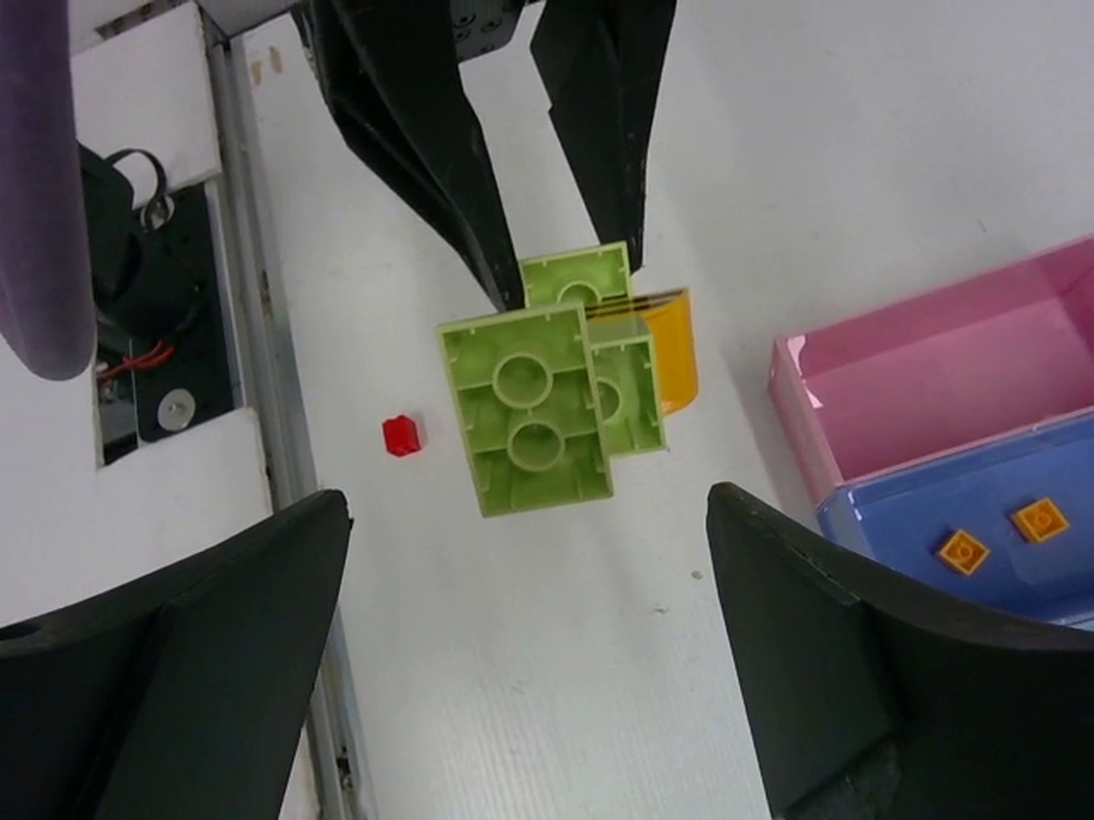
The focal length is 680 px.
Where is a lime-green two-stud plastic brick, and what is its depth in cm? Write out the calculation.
Position in the image: (518, 366)
Edges: (510, 314), (542, 506)
Size in the image = sqrt((542 - 510)**2 + (506 - 314)**2) = 195 px
Real size ~ 4.6 cm
Distance from the camera = focal length * real size / size in the image = 680 * 4.6 / 195 = 16.0 cm
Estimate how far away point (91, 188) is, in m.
0.376
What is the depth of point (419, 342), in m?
0.440
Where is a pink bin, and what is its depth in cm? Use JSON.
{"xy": [963, 366], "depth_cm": 35.4}
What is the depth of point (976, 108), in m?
0.394
